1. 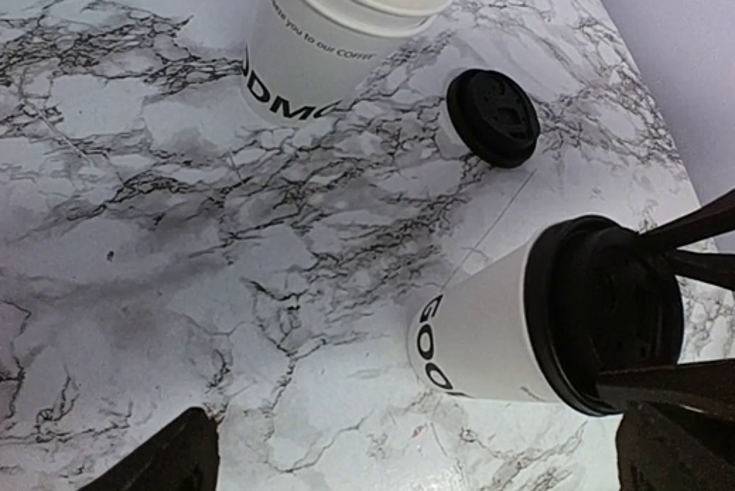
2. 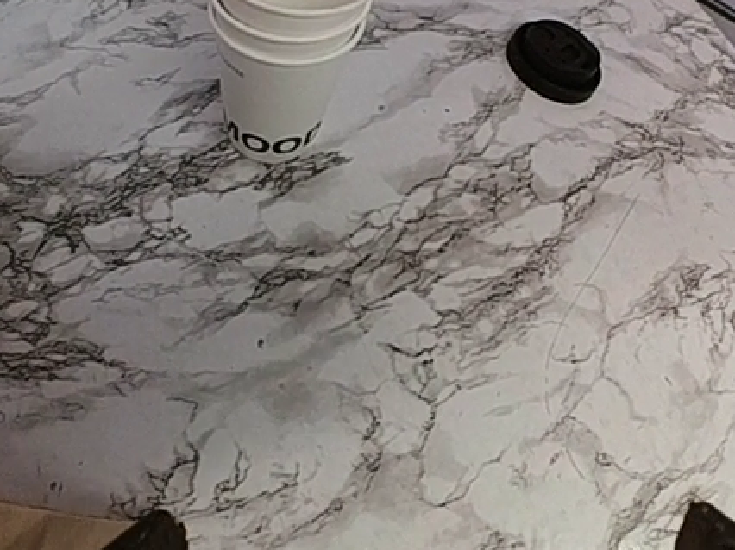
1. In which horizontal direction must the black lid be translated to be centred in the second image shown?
left
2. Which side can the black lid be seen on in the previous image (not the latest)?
right
